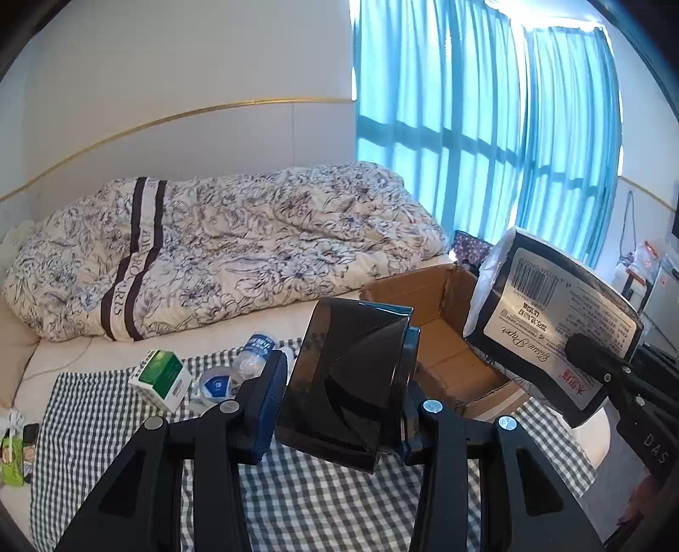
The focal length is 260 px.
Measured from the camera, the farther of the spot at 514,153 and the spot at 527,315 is the spot at 514,153.
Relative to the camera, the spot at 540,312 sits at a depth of 11.3 cm.
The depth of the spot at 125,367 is 45.0 cm.
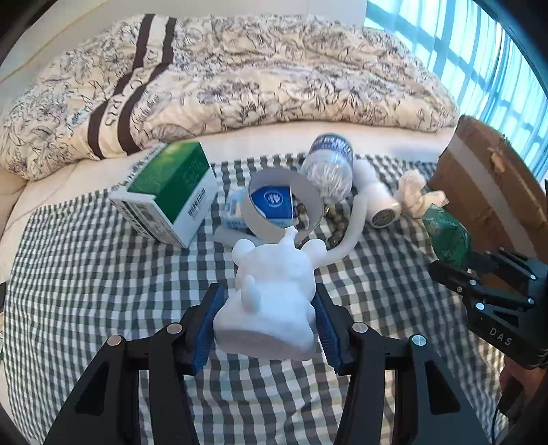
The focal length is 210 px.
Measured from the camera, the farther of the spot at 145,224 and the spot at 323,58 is the spot at 323,58.
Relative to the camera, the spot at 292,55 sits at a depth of 43.5 cm.
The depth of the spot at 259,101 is 31.1 cm.
